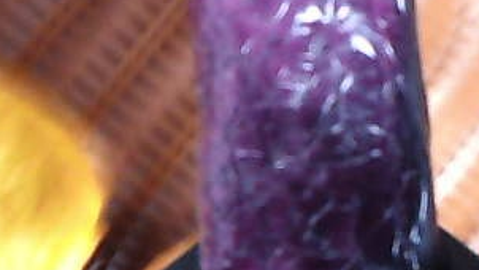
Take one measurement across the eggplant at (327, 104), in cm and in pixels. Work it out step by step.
True size ≈ 2.9 cm
Edge pixels: (203, 113), (421, 98)
Apparent size = √((421 − 203)² + (113 − 98)²) = 219 px
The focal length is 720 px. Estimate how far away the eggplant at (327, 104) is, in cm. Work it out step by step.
Depth = focal length × true size ÷ apparent size = 720 × 2.9 ÷ 219 = 9.5 cm
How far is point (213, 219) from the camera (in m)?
0.095
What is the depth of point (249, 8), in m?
0.092
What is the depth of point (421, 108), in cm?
9.7
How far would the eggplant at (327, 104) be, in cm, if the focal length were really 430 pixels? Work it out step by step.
Depth = focal length × true size ÷ apparent size = 430 × 2.9 ÷ 219 = 5.7 cm
